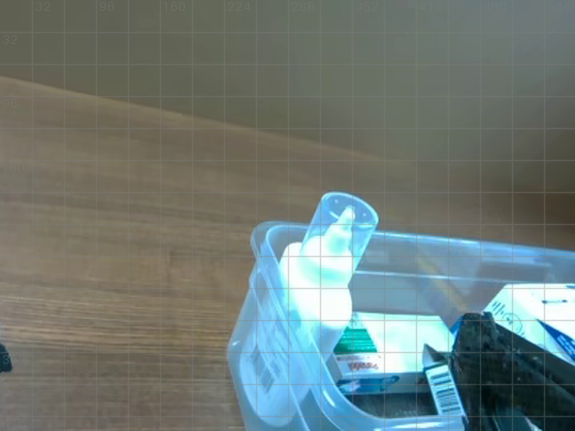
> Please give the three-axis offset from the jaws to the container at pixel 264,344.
right by 2cm, then down by 13cm, then forward by 12cm
